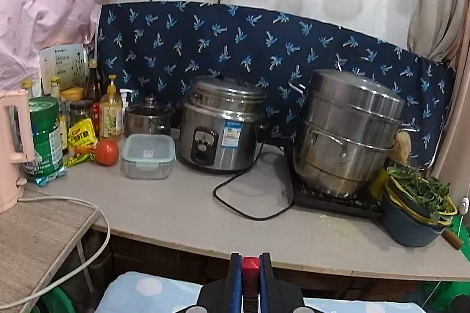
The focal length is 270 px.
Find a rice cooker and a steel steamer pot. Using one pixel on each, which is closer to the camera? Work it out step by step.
Rice cooker: at (221, 127), depth ≈ 72.4 cm
Steel steamer pot: at (346, 132), depth ≈ 64.0 cm
Depths: 64.0 < 72.4
Closer to the camera: steel steamer pot
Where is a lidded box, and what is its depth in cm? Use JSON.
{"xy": [147, 156], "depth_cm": 68.1}
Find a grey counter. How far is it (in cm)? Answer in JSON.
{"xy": [205, 212], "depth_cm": 63.7}
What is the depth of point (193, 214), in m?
0.62
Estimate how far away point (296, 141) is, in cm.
77.1
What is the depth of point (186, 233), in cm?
55.9
